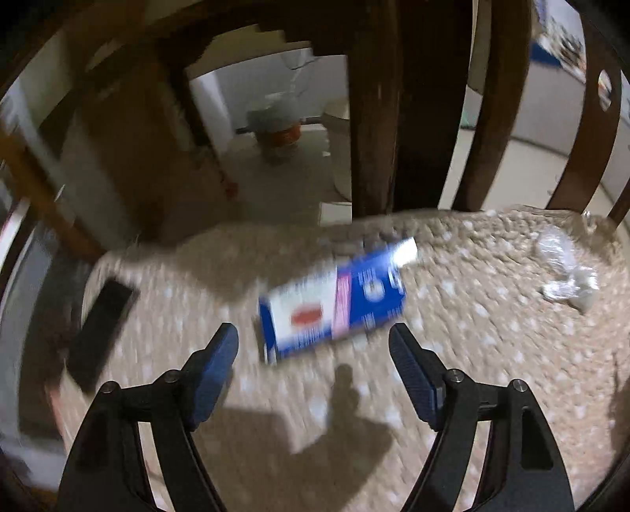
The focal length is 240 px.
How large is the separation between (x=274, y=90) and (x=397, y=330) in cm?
136.4

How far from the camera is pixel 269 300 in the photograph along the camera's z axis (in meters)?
0.18

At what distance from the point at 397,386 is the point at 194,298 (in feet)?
0.67

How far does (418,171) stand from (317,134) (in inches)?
44.97

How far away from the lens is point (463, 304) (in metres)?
0.18

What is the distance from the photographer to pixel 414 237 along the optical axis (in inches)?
8.01

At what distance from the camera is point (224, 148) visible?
1.25 m

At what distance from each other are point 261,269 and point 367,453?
0.587ft

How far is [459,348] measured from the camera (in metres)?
0.16

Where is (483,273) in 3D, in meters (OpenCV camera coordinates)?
(0.164, 0.012, 0.192)

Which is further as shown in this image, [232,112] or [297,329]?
[232,112]

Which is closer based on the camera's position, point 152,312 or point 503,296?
point 503,296

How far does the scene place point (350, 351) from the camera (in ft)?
0.57

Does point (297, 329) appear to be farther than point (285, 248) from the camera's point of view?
No

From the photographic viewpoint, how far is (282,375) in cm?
17.2

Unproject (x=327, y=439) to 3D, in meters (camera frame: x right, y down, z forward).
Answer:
(0.010, 0.125, 0.137)

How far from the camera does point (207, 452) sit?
135mm
